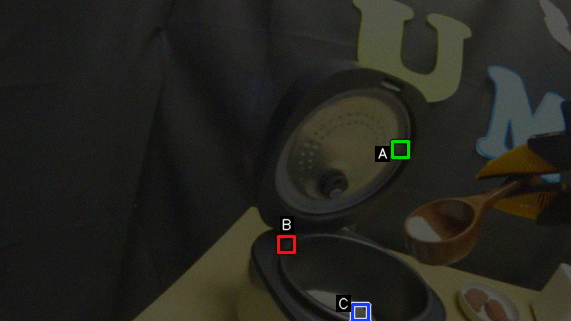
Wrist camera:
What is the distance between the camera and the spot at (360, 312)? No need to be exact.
437 mm.
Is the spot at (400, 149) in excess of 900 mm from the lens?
Nope.
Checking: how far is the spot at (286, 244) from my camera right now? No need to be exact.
397 mm.
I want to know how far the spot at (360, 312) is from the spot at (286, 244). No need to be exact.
199 mm.
